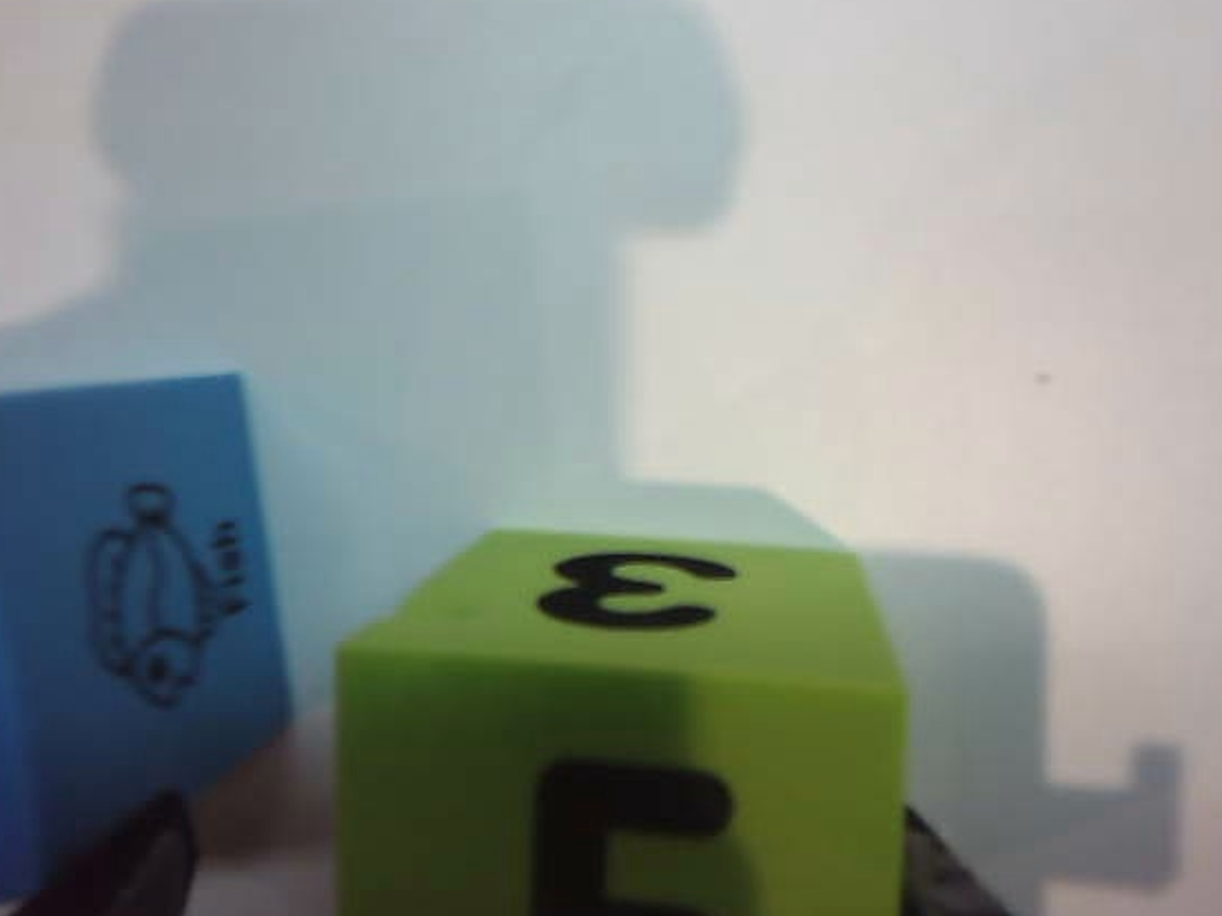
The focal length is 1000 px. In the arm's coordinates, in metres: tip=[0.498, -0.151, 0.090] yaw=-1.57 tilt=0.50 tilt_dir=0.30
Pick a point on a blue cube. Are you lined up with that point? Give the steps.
Blue cube: at (85, 615)
Going straight down, the gripper lands at: (528, 833)
Offset right in the image ≈ -0.047 m
Offset up in the image ≈ 0.018 m
Image right, in the arm's axes = (cos(yaw), sin(yaw)) = (cos(-1.57), sin(-1.57)) = (0.001, -1.000)
Image up, in the arm's axes = (-sin(yaw), cos(yaw)) = (1.000, 0.001)
Move = offset right × image right + offset up × image up = -0.047 × (0.001, -1.000) + 0.018 × (1.000, 0.001) = (0.018, 0.047) m
Target = tip + move = (0.498, -0.151) + (0.018, 0.047) = (0.516, -0.104) m
Distance to move = √(0.018² + 0.047²) = 0.050 m
Lined up (within 0.02 m)? 0.050 ≥ 0.02, so no
